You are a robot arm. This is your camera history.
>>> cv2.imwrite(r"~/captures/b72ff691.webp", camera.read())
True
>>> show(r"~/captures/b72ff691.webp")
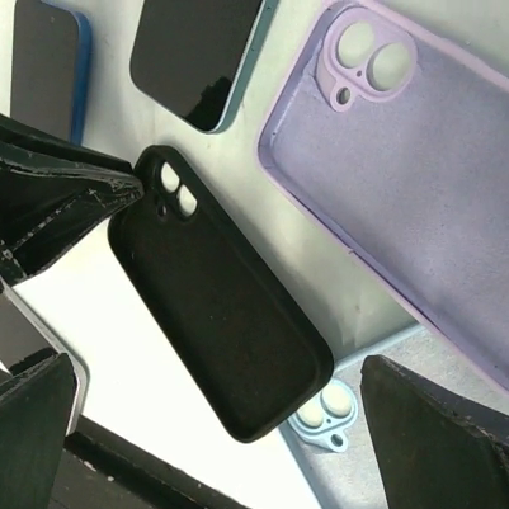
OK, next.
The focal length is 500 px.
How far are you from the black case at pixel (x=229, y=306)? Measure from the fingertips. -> around 10.5 cm
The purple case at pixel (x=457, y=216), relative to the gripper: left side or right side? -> right
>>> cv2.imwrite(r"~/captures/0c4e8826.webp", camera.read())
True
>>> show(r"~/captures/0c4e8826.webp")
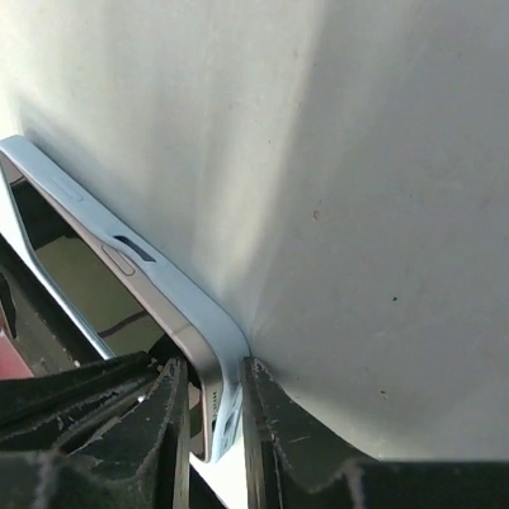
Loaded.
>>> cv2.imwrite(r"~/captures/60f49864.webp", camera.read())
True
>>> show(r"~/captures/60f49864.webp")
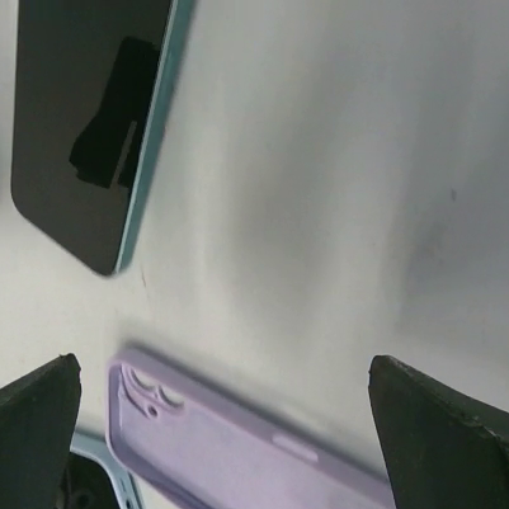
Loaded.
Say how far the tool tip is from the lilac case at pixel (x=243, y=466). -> around 10.3 cm
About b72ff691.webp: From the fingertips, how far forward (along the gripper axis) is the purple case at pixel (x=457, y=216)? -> around 5.0 cm
